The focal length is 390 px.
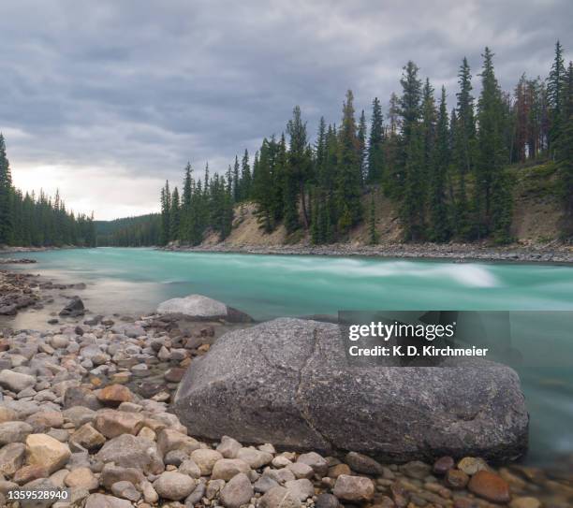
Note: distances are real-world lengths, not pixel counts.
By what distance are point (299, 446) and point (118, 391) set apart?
2.73 metres

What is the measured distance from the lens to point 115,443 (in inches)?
159

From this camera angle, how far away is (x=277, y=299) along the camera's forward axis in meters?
16.4

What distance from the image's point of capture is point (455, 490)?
3791mm

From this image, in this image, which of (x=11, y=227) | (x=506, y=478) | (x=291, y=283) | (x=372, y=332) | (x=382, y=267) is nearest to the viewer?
(x=506, y=478)

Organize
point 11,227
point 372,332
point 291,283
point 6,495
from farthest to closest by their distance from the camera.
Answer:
1. point 11,227
2. point 291,283
3. point 372,332
4. point 6,495

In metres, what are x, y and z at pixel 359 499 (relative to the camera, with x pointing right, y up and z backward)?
(0.67, -2.25, -3.58)

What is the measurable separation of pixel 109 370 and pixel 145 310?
7.73 m

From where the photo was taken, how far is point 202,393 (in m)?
4.89

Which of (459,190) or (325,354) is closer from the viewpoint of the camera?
(325,354)

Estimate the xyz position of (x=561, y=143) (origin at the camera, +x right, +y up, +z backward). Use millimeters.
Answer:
(30550, 12282, -43344)

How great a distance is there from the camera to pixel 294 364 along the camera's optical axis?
4.90 m

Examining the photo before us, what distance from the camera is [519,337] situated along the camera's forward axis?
9352 mm

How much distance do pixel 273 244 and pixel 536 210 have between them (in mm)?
40264

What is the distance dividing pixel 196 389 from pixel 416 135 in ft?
205

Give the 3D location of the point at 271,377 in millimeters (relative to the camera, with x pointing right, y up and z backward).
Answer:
(-178, -1518, -4789)

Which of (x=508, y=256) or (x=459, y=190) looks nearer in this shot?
(x=508, y=256)

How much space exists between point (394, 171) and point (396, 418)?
6183cm

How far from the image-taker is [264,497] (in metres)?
3.41

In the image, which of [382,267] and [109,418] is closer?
[109,418]

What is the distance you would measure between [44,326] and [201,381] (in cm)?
857

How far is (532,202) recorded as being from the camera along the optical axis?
48.1 m

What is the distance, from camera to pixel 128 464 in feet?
12.5
